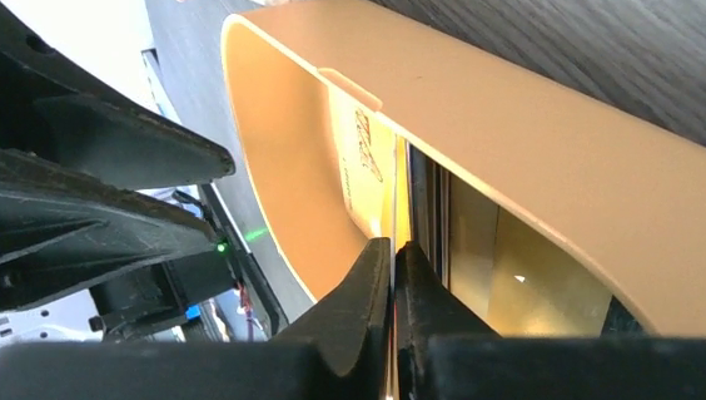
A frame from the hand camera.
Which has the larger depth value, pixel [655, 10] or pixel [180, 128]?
Pixel [180, 128]
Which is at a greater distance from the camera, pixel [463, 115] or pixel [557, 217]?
Pixel [463, 115]
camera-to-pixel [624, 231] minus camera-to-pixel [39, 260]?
-12.8 cm
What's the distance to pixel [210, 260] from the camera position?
57.3 cm
